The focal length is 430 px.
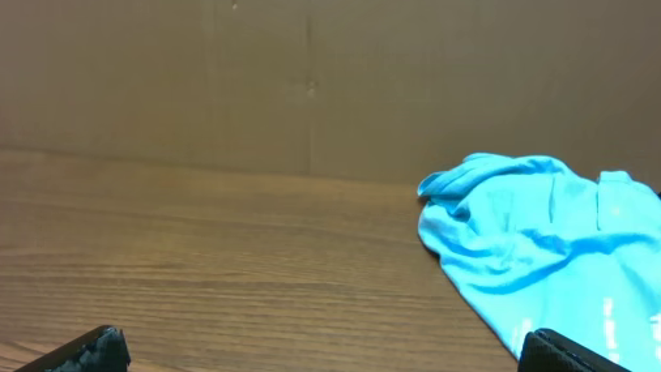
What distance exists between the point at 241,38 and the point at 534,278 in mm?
459

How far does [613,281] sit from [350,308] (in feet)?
0.739

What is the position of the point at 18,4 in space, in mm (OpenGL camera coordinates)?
(-442, 258, -593)

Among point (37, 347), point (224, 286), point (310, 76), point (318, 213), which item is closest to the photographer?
point (37, 347)

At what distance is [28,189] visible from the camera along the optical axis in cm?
56.4

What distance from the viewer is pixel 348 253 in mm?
460

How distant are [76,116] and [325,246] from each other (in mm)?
471

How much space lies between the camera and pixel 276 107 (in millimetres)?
609

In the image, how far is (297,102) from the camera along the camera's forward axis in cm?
60.1

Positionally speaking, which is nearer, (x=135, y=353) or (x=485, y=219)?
(x=135, y=353)

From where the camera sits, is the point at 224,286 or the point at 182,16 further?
the point at 182,16

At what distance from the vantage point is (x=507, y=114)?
1.871 feet

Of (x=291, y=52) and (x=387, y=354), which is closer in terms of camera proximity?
(x=387, y=354)

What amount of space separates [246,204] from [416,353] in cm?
30.5

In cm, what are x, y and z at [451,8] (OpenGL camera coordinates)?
(14.8, 21.8, -52.6)

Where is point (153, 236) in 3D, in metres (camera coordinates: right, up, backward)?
(-0.200, -0.058, -0.472)

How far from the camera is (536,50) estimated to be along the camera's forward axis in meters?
0.533

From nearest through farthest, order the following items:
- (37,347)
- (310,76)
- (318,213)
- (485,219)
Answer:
(37,347) → (485,219) → (318,213) → (310,76)

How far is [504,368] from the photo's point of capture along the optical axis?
1.061 ft

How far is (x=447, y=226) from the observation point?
1.534 feet

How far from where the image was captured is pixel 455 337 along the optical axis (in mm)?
351

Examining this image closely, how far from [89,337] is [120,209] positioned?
1.621 ft

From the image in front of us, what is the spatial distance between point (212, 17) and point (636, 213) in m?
0.543
